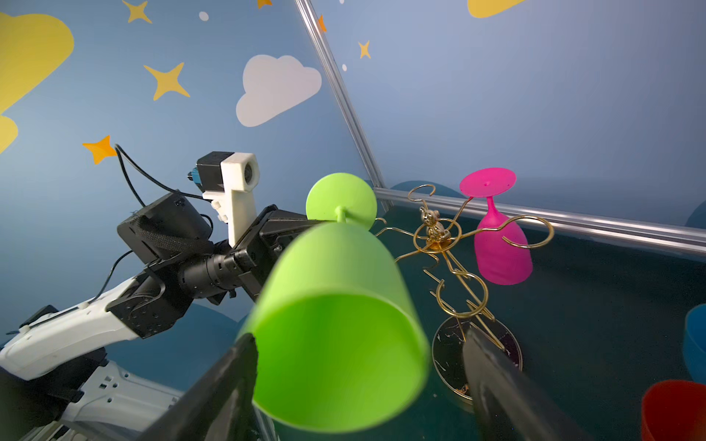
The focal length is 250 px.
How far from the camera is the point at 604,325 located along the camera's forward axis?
1.403ft

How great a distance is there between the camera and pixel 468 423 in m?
0.407

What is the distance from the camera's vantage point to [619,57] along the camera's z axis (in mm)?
381

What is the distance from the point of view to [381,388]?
4.88 inches

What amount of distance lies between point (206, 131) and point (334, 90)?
0.436m

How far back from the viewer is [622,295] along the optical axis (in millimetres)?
450

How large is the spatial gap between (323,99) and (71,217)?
28.09 inches

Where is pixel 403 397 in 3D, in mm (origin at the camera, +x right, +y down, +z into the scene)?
(23, 86, 116)

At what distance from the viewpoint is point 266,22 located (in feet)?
2.411

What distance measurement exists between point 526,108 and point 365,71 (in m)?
0.453

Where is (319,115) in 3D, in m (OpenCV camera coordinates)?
(-0.123, -0.280, 0.868)

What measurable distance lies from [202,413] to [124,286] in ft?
1.142

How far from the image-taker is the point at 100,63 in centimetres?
54.7

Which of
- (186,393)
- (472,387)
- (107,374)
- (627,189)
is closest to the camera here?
(186,393)

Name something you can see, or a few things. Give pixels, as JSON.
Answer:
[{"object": "pink wine glass", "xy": [501, 252]}]

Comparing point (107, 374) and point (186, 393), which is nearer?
point (186, 393)

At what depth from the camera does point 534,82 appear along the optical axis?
47.5 centimetres

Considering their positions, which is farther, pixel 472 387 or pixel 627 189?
pixel 627 189
